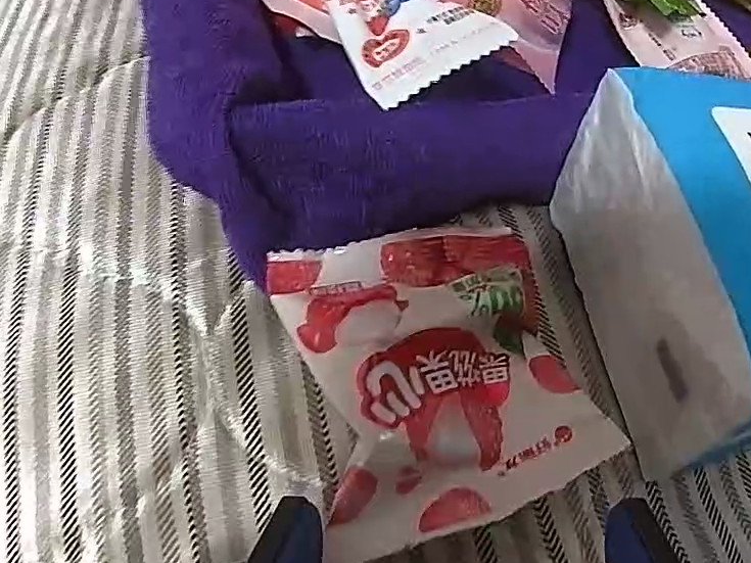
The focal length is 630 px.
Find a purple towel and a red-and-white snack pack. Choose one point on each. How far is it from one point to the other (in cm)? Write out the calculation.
Purple towel: pixel (267, 123), depth ≈ 12.8 cm
Red-and-white snack pack: pixel (414, 330), depth ≈ 13.1 cm
Difference across the image ≈ 5.7 cm
Depth difference = 13.1 - 12.8 = 0.3 cm
Distance = √(difference across the image² + depth difference²) = √(5.7² + 0.3²) = 5.7 cm
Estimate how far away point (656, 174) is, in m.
0.128
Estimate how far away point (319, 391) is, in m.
0.148
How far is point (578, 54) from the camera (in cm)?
21.8
